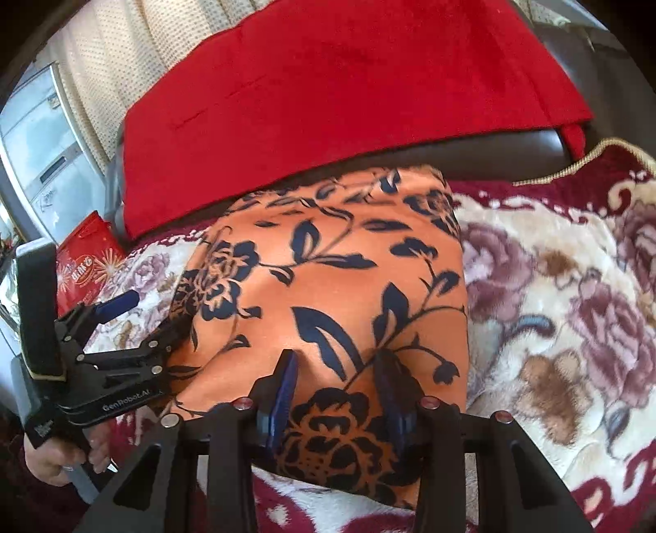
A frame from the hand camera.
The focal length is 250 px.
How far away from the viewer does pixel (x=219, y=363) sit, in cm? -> 11.8cm.
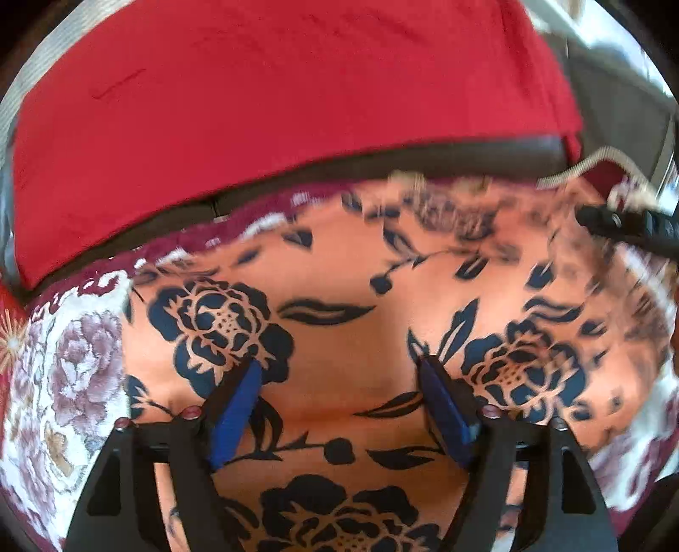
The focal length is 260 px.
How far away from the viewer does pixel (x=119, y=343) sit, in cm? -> 17.5cm.
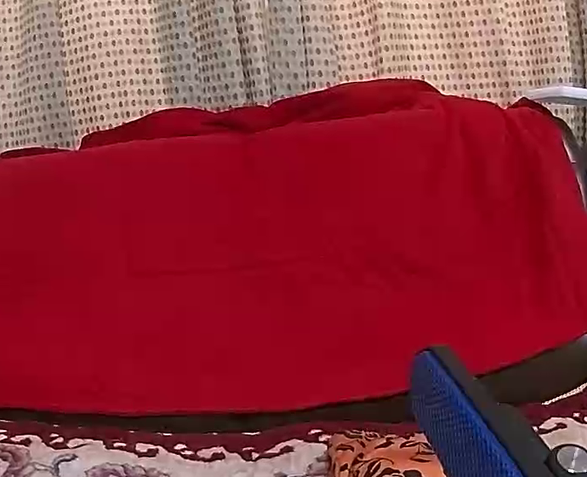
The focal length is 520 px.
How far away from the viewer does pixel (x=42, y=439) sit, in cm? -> 70.3cm.
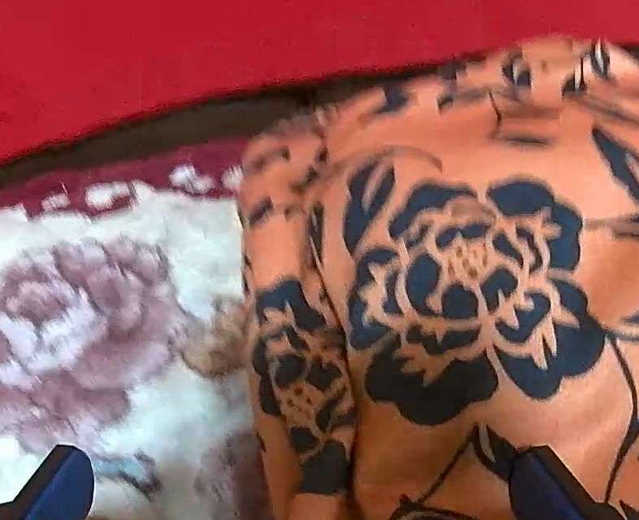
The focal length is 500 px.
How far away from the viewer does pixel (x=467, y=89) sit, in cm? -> 19.4cm.
